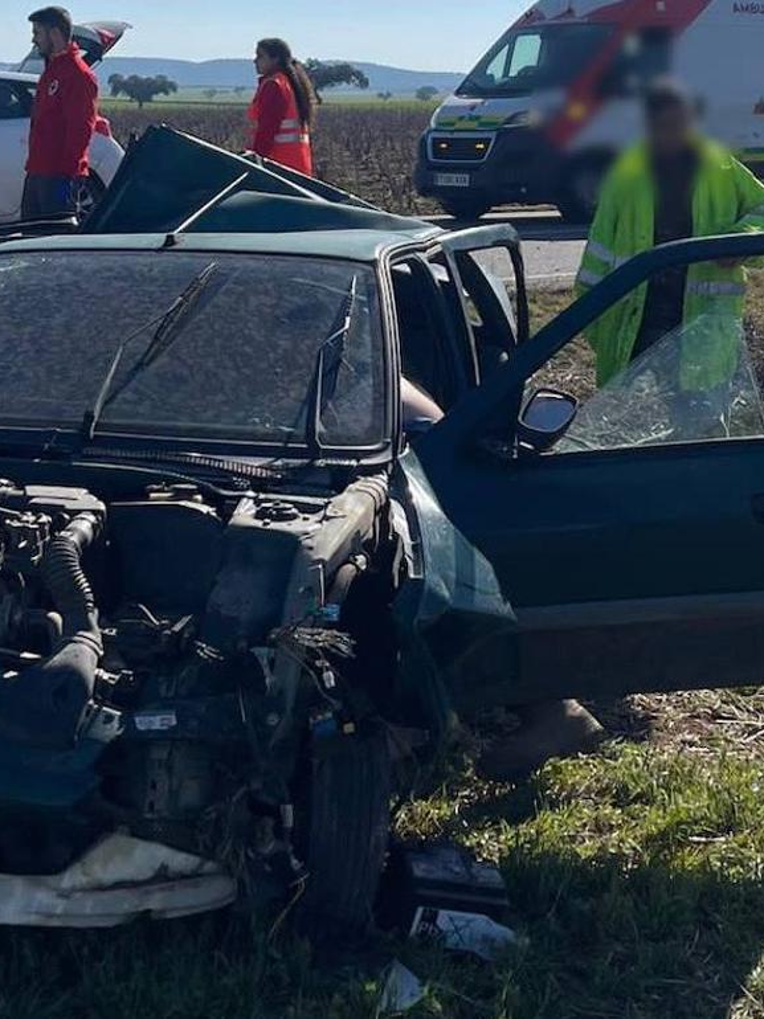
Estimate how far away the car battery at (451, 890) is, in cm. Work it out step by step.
Edges: (378, 893), (508, 892)
Real span ≈ 28.9 cm
Span in the image = √((508 − 378)² + (893 − 892)²) = 130 px
Focal length ≈ 1780 px
Depth = focal length × real span / span in the image = 1780 × 28.9 / 130 = 395.7 cm
